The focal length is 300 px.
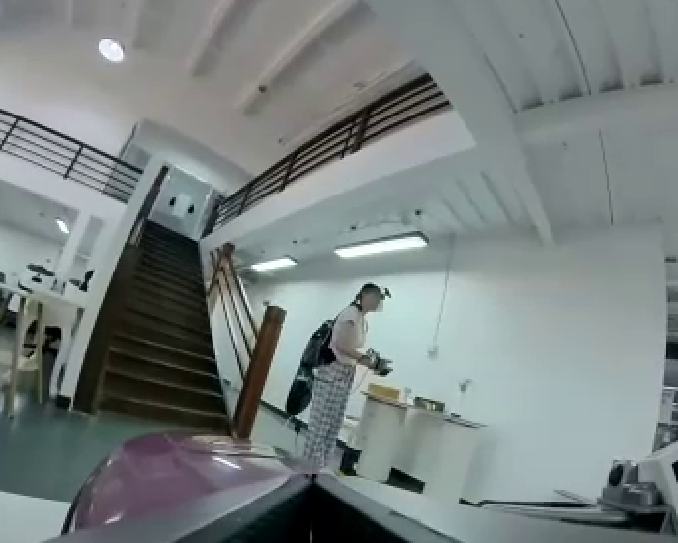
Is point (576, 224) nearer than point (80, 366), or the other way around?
point (80, 366)

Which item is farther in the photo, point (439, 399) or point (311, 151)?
point (311, 151)

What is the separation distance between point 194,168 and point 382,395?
23.217 ft

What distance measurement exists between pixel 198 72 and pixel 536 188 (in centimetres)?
729.4

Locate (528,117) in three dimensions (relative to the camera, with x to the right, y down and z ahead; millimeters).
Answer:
(1158, -974, 1663)

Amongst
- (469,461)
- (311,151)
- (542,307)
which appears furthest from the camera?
(311,151)

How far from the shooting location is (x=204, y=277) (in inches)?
188.61

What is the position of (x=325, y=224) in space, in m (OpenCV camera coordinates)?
(-0.159, -0.563, 3.561)

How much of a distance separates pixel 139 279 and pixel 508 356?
4.280 m

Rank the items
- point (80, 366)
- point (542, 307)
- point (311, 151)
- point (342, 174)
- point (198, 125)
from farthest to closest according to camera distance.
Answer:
point (198, 125), point (311, 151), point (342, 174), point (542, 307), point (80, 366)

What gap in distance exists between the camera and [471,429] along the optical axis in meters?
1.979

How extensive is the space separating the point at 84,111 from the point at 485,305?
761.4cm

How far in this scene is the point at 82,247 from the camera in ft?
14.876

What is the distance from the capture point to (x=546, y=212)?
7.707ft

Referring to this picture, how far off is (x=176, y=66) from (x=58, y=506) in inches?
328.51

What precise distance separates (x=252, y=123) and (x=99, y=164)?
368.0 centimetres

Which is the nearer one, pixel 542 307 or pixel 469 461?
pixel 469 461

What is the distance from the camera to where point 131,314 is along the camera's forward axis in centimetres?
280.1

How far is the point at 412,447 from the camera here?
2481 mm

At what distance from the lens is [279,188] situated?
4.094 meters

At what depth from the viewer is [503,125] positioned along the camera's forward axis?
1.594 metres

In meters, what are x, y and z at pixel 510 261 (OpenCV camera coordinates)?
(1.611, -0.134, 2.681)

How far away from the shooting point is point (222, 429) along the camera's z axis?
2.320 meters
